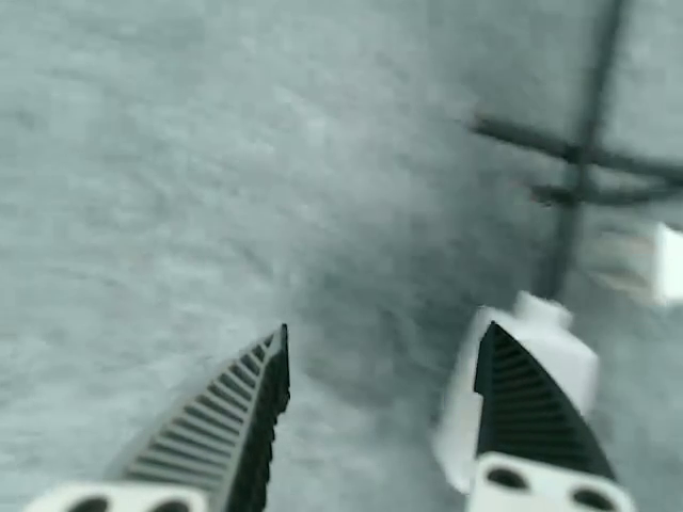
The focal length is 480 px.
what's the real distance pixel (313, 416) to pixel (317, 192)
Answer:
6.2 cm
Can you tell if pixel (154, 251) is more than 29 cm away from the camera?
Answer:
no
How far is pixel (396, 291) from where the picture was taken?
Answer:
13.0 cm
